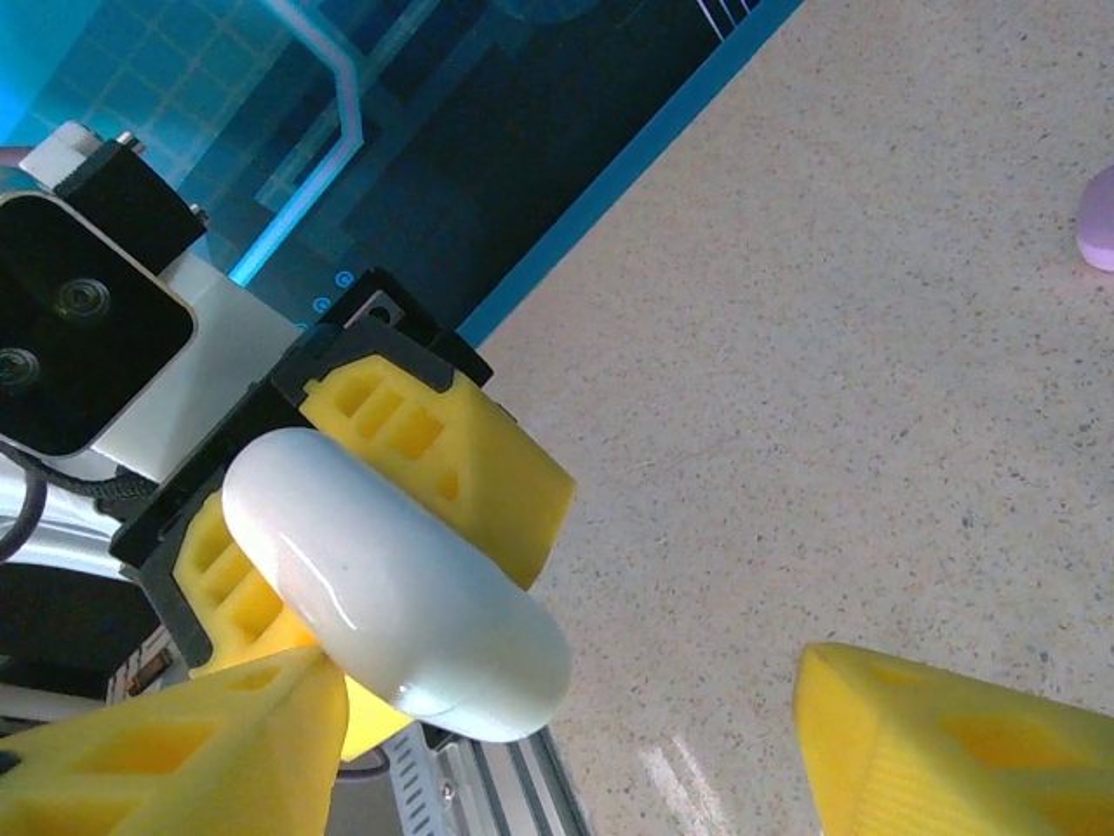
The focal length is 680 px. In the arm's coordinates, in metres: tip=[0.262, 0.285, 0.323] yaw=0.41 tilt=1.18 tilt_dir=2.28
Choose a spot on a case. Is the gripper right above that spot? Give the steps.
Case: pixel (392, 584)
Spot straight below the gripper: (569, 678)
Offset right in the picture: about -0.007 m
Offset up in the picture: about 0.006 m
Picture right, in the arm's axes = (cos(yaw), sin(yaw)) = (cos(0.41), sin(0.41)) = (0.917, 0.399)
Picture up, in the arm's axes = (-sin(yaw), cos(yaw)) = (-0.399, 0.917)
Move = offset right * picture right + offset up * picture up = -0.007 * (0.917, 0.399) + 0.006 * (-0.399, 0.917) = (-0.009, 0.003) m
Target = tip + move = (0.262, 0.285) + (-0.009, 0.003) = (0.253, 0.288) m
Distance to move = sqrt((-0.009)^2 + 0.003^2) = 0.009 m
Lined up (within 0.02 m)? 0.009 < 0.02, so yes
